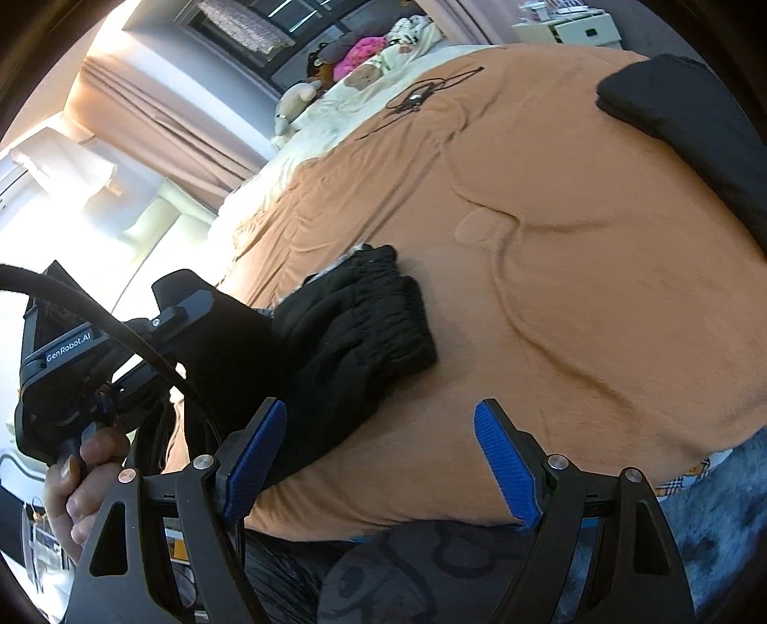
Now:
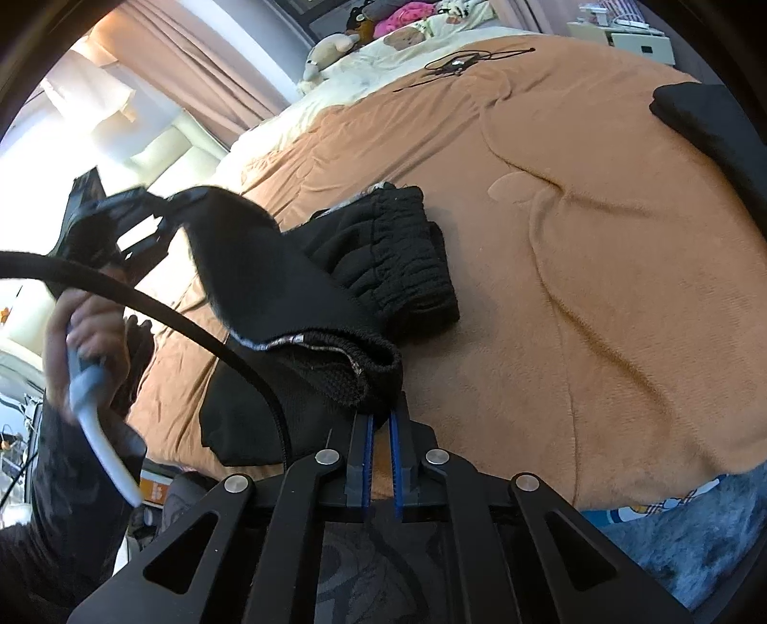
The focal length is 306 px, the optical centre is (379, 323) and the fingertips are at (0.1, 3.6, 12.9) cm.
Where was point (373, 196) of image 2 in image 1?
[353, 259]
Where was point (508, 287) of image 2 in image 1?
[479, 324]
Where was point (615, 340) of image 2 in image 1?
[578, 357]
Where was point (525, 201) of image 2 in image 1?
[486, 239]
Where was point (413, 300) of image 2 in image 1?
[390, 353]
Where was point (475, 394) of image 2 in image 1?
[458, 428]
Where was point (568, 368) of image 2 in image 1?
[537, 390]
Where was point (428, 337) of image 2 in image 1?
[412, 382]
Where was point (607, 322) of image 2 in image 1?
[570, 342]
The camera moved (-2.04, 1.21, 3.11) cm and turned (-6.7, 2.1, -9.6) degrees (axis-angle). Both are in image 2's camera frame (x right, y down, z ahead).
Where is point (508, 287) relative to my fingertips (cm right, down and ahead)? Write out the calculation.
Match in image 1: (479, 324)
Lens distortion: too large to triangulate
Depth by eye: about 19.7 cm
Right of the camera: about 8.9 cm
Down from the camera: about -2.5 cm
From the fingertips = (right, down, depth) - fingertips = (8.9, -2.5, 19.7) - (0.1, 3.6, 12.9) = (8.8, -6.1, 6.8) cm
Would closing now pinch that exact spot? no
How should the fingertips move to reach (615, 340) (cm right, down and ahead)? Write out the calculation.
Match in image 1: (578, 357)
Lens distortion: too large to triangulate
Depth by eye: about 13.5 cm
Right of the camera: about 13.4 cm
Down from the camera: about 1.0 cm
From the fingertips = (right, down, depth) - fingertips = (13.4, 1.0, 13.5) - (0.1, 3.6, 12.9) = (13.3, -2.6, 0.6) cm
Would closing now pinch that exact spot? no
